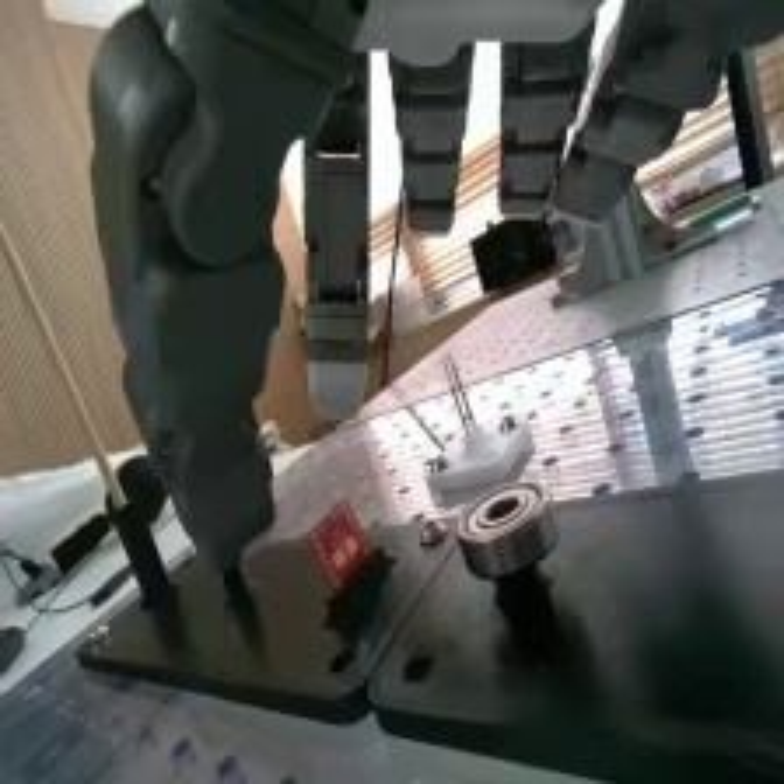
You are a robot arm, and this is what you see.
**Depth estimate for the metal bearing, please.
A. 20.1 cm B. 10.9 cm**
B. 10.9 cm

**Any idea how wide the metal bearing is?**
2.1 cm

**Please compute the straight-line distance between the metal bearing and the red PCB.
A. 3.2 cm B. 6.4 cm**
B. 6.4 cm

